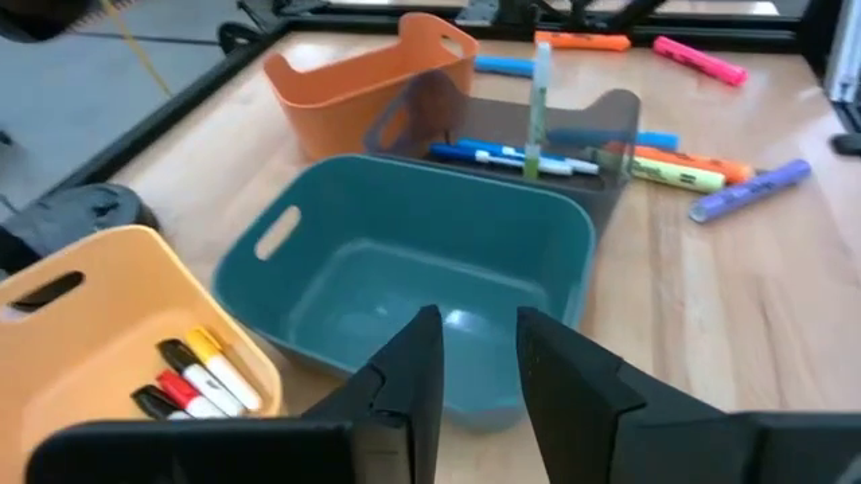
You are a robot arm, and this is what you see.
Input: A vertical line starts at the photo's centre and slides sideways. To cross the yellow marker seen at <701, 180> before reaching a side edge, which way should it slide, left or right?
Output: right
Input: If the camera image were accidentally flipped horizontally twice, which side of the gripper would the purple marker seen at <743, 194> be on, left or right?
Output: right
